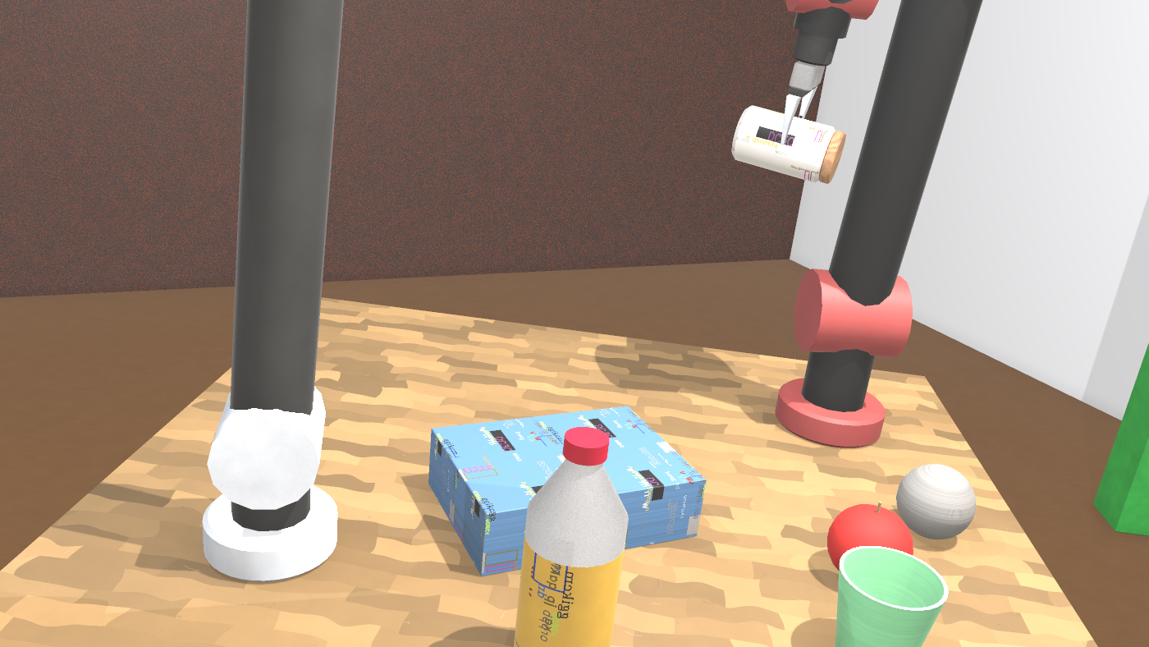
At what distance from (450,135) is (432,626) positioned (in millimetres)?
3561

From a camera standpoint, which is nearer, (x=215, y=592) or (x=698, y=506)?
(x=215, y=592)

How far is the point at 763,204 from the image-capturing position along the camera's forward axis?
16.362ft

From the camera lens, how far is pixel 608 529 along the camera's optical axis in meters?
0.61

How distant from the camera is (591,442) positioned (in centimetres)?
61.2

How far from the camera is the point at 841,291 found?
1.03 meters

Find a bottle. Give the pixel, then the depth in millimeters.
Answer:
[573,551], 610 millimeters

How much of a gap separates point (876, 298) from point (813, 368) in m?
0.11

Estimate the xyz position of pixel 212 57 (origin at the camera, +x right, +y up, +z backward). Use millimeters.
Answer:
(-1381, 1014, -3565)

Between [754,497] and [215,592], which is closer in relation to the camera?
[215,592]

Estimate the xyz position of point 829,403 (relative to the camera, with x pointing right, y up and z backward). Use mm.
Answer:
(295, -93, -1081)

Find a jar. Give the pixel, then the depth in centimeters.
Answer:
(800,148), 132.5 centimeters

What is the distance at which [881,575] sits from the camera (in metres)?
0.75

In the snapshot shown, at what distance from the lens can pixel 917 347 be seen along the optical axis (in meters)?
4.07

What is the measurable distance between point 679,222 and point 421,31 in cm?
164.3

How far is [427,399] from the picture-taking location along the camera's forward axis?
108.1 centimetres

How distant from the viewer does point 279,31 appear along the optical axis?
0.62m

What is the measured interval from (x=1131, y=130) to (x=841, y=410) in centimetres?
303.4
